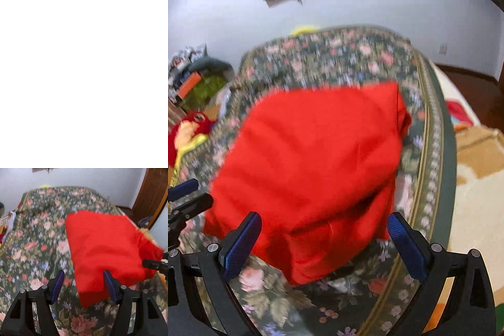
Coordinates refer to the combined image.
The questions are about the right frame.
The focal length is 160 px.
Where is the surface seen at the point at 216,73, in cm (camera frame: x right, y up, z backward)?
(-121.9, 101.1, -108.5)

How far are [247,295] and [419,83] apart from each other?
53.2 centimetres

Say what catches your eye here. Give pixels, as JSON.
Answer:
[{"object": "beige blanket", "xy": [483, 196]}]

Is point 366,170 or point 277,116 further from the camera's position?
point 277,116

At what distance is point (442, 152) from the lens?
0.200 meters

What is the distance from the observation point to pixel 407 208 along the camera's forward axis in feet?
0.571

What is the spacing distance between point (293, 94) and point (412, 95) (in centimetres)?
22.5

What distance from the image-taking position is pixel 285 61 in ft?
1.466

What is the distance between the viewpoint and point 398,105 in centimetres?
18.0

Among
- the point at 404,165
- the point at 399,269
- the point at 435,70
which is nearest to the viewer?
the point at 399,269

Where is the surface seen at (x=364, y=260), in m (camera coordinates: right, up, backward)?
(0.029, -0.089, -0.135)

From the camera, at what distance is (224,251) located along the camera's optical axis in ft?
0.186

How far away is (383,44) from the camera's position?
37.4 cm

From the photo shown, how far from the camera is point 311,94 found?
0.661 ft

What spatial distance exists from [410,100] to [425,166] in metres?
0.144

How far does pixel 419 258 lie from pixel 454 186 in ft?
0.536

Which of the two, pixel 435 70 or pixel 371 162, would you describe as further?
pixel 435 70

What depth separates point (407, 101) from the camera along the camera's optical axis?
261 mm
